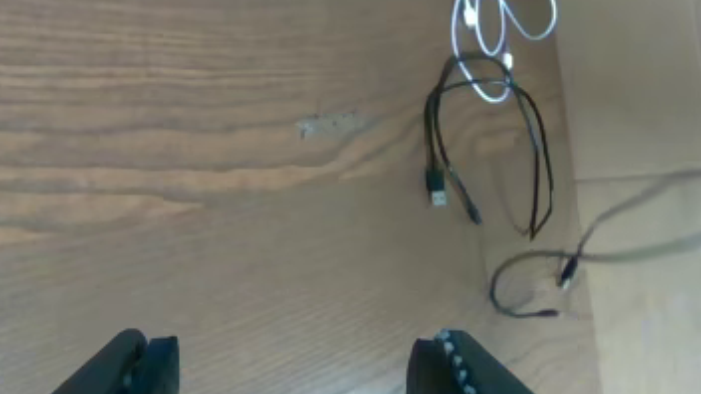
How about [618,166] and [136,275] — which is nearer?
[136,275]

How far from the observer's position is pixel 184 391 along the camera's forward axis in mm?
394

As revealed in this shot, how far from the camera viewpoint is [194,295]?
0.403 m

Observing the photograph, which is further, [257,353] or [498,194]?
[498,194]

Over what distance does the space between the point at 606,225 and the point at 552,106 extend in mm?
178

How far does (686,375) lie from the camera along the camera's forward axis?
87.9cm

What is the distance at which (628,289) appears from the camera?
0.902 metres

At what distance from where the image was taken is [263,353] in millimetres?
448

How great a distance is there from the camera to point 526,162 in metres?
0.799

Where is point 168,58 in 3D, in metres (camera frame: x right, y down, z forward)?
(-0.115, -0.087, 0.393)

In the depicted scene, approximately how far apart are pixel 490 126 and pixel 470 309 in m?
0.202

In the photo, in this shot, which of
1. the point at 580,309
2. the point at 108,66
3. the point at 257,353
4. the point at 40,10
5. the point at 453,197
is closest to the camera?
the point at 40,10

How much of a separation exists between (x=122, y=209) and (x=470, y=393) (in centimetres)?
31.9

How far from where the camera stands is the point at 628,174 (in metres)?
0.881

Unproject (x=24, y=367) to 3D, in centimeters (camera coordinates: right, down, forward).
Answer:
(-16.3, 8.5, 31.9)

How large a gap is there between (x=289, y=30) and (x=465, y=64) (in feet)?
0.882

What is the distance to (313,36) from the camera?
502mm

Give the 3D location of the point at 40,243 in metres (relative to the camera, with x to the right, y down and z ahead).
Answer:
(-0.161, 0.024, 0.326)

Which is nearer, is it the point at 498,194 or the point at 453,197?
the point at 453,197

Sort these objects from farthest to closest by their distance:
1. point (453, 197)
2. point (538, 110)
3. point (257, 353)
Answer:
point (538, 110), point (453, 197), point (257, 353)

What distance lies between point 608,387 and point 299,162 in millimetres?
662

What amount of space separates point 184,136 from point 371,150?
0.196 metres

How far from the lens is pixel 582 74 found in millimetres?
894
